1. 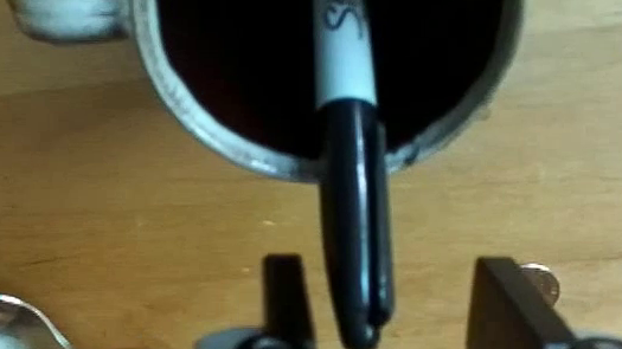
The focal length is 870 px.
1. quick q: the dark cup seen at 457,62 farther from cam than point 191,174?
No.
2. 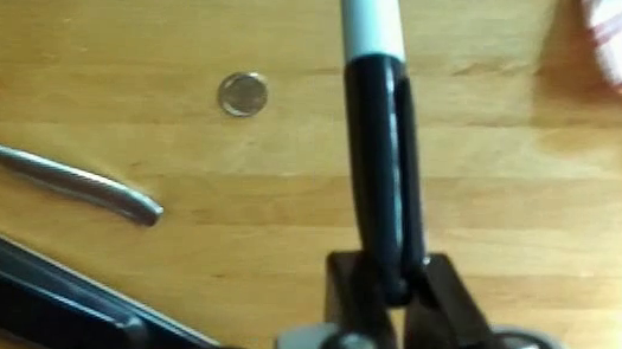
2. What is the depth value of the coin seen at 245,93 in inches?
About 17.2 inches from the camera.
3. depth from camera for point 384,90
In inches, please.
I'd estimate 6.5 inches.
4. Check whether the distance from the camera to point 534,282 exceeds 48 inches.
No.
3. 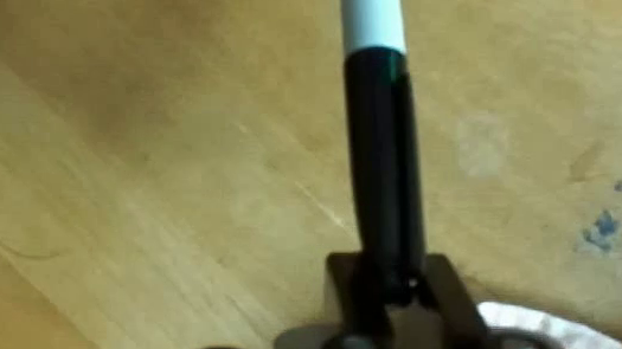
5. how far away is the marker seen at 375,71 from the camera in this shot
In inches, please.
Maybe 6.5 inches.
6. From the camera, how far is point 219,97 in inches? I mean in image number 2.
Point 219,97 sits about 17.2 inches away.
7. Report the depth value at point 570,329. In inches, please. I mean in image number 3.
Roughly 8.6 inches.
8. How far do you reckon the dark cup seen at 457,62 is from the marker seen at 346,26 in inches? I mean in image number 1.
About 1.0 inches, straight-line.
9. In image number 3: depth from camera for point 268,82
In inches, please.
I'd estimate 9.0 inches.
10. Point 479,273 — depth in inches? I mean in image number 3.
It's roughly 9.0 inches from the lens.
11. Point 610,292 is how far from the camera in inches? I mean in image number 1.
Roughly 12.3 inches.
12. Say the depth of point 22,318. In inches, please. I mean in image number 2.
Depth: 18.6 inches.
